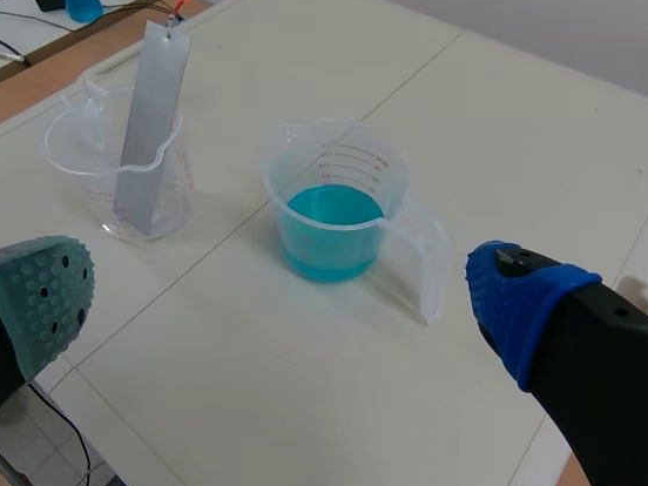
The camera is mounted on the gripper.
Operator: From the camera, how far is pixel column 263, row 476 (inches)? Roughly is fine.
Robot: 10
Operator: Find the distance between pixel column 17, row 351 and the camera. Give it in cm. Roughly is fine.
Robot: 9
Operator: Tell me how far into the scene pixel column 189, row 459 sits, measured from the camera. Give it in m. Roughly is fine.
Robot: 0.27
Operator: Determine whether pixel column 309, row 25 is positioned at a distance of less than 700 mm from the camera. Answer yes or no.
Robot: yes
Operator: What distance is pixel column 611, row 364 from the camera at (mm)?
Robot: 74
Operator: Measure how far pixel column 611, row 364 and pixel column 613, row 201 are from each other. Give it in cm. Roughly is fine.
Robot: 37
